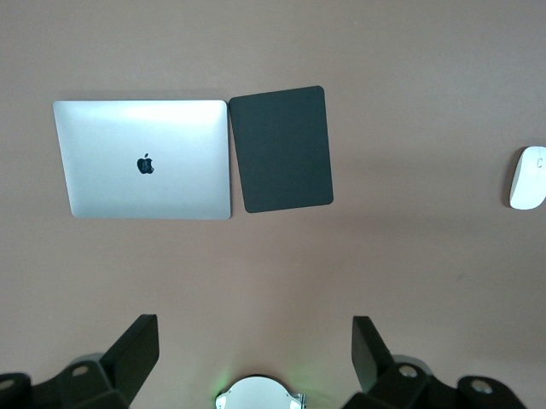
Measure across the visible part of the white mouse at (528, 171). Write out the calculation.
Real size ≈ 11.0 cm
Edge pixels: (528, 147), (528, 209)
Apparent size = 209 − 147 = 62 px
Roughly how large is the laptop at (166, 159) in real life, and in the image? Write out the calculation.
Real size ≈ 30.3 cm
Edge pixels: (62, 159), (228, 159)
Apparent size = 228 − 62 = 166 px
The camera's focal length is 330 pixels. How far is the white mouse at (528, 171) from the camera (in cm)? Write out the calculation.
Depth = focal length × real size ÷ apparent size = 330 × 11.0 ÷ 62 = 58.5 cm
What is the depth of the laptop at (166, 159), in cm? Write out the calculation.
Depth = focal length × real size ÷ apparent size = 330 × 30.3 ÷ 166 = 60.2 cm
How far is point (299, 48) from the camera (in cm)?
54.1
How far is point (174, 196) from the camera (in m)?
0.606
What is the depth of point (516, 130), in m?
0.568
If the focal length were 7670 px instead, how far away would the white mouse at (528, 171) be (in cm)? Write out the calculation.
Depth = focal length × real size ÷ apparent size = 7670 × 11.0 ÷ 62 = 1360.8 cm
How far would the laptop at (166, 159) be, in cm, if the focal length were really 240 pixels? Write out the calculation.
Depth = focal length × real size ÷ apparent size = 240 × 30.3 ÷ 166 = 43.8 cm
